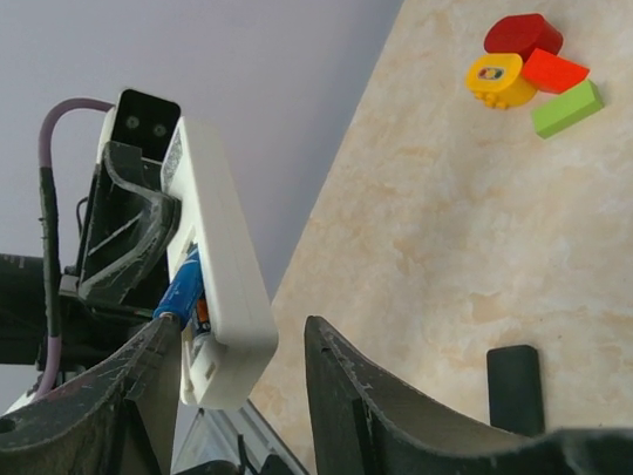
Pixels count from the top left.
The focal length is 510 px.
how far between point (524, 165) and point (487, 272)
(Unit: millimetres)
Around 102 mm.
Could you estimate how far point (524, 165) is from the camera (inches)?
It's about 19.0 in away.
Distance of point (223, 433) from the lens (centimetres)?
Somewhere near 70.1 cm.
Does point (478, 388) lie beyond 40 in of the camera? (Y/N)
N
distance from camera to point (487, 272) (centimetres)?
Roughly 47.1 cm.
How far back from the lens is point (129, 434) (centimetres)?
It's roughly 8.1 cm from the lens.
